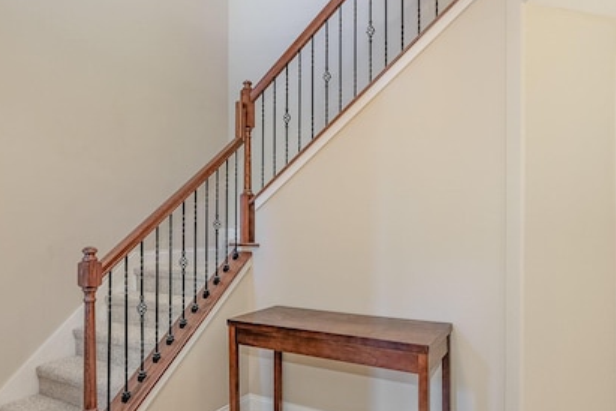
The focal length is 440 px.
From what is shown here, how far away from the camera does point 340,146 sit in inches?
110

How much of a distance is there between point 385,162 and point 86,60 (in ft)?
7.76

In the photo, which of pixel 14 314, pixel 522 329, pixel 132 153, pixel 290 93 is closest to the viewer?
pixel 522 329

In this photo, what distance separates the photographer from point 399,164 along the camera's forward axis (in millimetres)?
2595

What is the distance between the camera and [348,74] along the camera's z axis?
4002mm

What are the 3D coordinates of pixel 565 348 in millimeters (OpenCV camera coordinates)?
(1269, 710, 2118)

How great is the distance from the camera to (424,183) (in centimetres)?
251

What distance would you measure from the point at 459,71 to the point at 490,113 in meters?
0.30

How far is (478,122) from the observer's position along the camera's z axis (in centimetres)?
236

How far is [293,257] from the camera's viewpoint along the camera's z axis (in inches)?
116

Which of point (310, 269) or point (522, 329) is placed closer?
point (522, 329)

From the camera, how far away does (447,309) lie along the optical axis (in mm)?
2410

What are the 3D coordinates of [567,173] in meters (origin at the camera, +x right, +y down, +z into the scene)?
(1.27, -0.15, 2.16)

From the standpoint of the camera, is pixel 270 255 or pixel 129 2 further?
pixel 129 2

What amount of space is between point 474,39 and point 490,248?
1.11 metres

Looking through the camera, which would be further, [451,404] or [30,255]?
[30,255]

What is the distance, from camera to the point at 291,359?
2.92 metres

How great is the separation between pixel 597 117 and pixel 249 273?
2.23 meters

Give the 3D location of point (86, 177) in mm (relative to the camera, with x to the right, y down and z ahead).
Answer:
(-1657, -199, 3256)

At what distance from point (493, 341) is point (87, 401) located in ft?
6.85

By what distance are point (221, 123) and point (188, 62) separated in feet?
2.17

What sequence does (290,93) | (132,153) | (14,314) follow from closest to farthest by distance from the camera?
(14,314), (132,153), (290,93)

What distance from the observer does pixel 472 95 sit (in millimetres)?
2389
